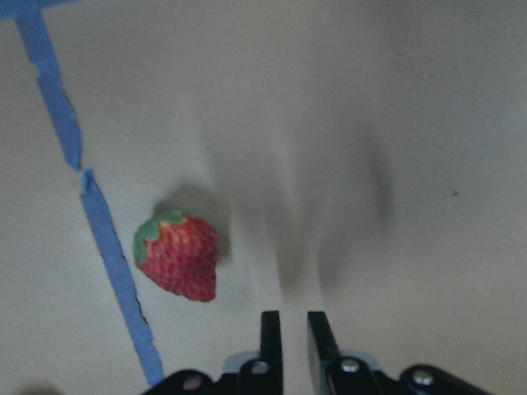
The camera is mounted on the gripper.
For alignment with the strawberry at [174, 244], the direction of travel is left.
